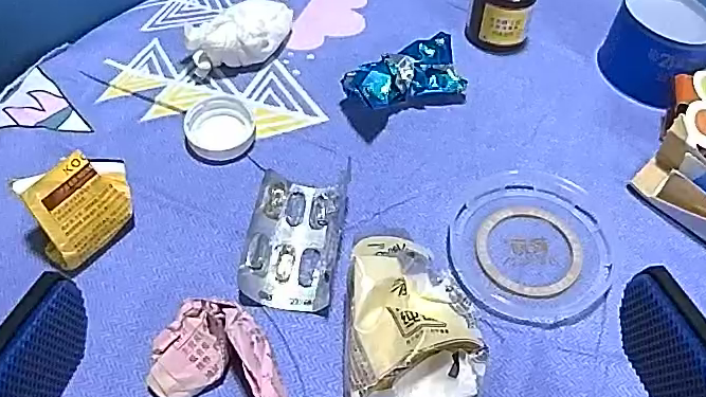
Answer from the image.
Who is nearer to the camera, the white paper ball or the empty blister pack?
[1] the empty blister pack [2] the white paper ball
[1] the empty blister pack
Who is nearer to the camera, the brown pill bottle or the crumpled pink wrapper seen at (218, 360)?
[1] the crumpled pink wrapper [2] the brown pill bottle
[1] the crumpled pink wrapper
Who is nearer to the camera, the blue round tin or the yellow sachet?
[1] the blue round tin [2] the yellow sachet
[2] the yellow sachet
Who is nearer to the camera, the cream wrapper seen at (403, 334) or the white cap?
[1] the cream wrapper [2] the white cap
[1] the cream wrapper
Can you tell whether the white cap is broader than 5.6 centimeters?
[1] No [2] Yes
[1] No
